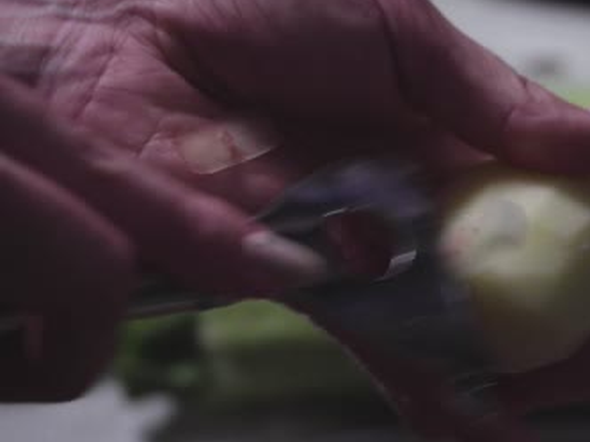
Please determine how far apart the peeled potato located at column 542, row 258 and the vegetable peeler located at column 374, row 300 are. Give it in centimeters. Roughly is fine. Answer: 4 cm
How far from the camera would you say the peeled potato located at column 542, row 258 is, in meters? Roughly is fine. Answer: 0.33 m
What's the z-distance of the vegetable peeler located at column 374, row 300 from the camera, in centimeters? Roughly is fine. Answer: 32 cm
